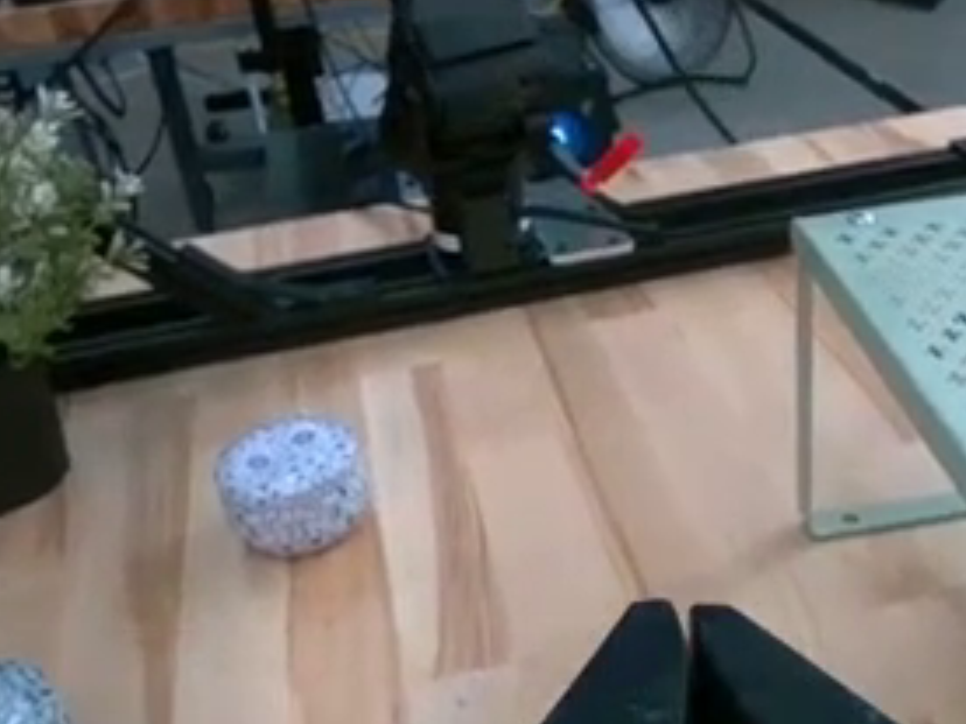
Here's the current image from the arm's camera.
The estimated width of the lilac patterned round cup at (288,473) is 59 millimeters.
